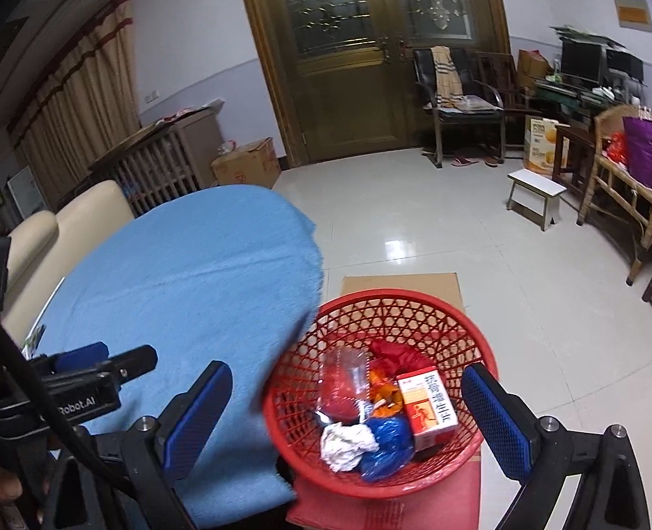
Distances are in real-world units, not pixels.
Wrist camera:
est. distance the point at (133, 300) to the point at (238, 93): 2.45 m
the point at (183, 125)–the point at (520, 116) distance: 2.68 m
straight-line distance the point at (495, 438) to the point at (561, 137): 1.90 m
additional distance the point at (294, 183) beyond the point at (495, 438): 2.25 m
the point at (183, 125) minus the point at (561, 137) depth: 0.66 m
z offset the point at (238, 93) from the point at (133, 300): 1.78 m
